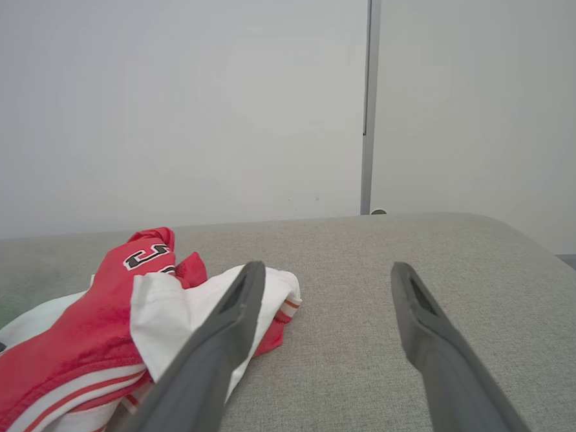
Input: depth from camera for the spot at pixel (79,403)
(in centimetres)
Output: Looks like 18.9 cm.
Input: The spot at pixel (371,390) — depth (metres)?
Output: About 0.223 m from the camera.
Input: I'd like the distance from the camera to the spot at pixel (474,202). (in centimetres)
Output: I'd estimate 72.5 cm.
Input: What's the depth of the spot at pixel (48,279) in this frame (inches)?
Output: Its depth is about 14.8 in.
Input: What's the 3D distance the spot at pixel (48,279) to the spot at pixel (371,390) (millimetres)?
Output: Just about 363 mm.
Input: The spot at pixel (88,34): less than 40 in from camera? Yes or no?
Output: Yes.
